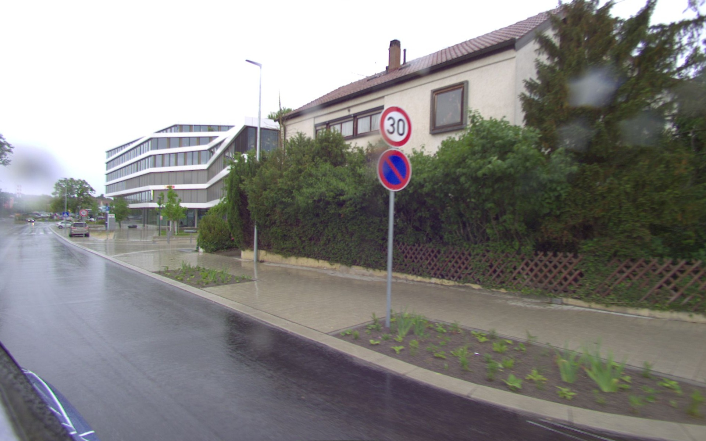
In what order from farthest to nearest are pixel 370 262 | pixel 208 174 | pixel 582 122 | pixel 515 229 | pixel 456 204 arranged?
1. pixel 208 174
2. pixel 370 262
3. pixel 456 204
4. pixel 515 229
5. pixel 582 122

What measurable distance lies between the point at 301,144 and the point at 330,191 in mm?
4440

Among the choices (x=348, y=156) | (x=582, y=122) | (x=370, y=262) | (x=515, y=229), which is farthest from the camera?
(x=348, y=156)

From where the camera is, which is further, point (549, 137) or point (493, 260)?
point (493, 260)

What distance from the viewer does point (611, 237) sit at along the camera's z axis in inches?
241

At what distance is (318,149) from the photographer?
12.7 metres

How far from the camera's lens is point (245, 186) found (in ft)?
46.3

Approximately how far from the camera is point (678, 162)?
18.5 feet

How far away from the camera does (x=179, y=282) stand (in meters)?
10.1

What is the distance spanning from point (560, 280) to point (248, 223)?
12.2m

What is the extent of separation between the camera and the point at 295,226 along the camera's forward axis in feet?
41.6

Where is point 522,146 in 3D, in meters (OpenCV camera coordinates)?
(3.13, -1.27, 6.57)

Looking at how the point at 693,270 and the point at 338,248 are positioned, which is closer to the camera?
the point at 693,270

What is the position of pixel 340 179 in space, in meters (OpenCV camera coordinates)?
(-0.20, -1.13, 10.59)

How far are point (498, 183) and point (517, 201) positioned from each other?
58 centimetres

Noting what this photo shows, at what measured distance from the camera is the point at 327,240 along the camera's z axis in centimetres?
1153

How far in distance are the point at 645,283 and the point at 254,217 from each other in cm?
1166

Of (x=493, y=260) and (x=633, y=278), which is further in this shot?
(x=493, y=260)

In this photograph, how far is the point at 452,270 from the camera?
9145 millimetres

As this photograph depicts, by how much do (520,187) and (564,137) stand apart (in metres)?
1.11

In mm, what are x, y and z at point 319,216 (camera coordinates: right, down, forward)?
(-865, -89, 11194)

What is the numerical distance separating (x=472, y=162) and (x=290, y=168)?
25.9 feet

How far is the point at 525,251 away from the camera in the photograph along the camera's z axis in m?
7.28
